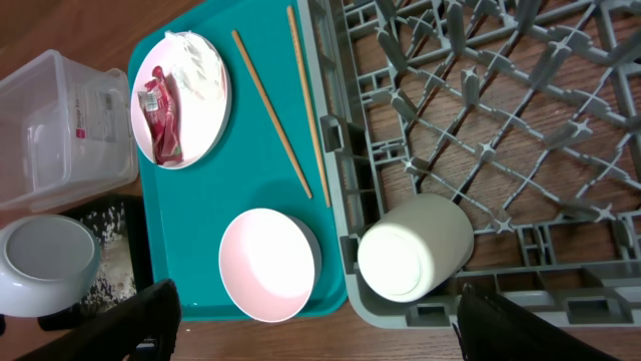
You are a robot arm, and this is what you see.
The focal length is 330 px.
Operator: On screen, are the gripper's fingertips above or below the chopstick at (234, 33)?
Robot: Below.
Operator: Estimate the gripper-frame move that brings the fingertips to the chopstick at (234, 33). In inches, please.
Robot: Left by 4 inches, up by 3 inches, forward by 15 inches.
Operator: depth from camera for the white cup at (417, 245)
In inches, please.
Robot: 8 inches.
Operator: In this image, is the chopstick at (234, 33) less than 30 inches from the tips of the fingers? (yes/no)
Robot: Yes.
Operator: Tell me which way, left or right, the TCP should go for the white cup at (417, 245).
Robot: Right.
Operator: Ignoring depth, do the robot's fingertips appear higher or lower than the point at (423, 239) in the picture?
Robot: Lower.
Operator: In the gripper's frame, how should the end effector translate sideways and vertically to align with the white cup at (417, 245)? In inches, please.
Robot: Right by 3 inches, down by 2 inches.
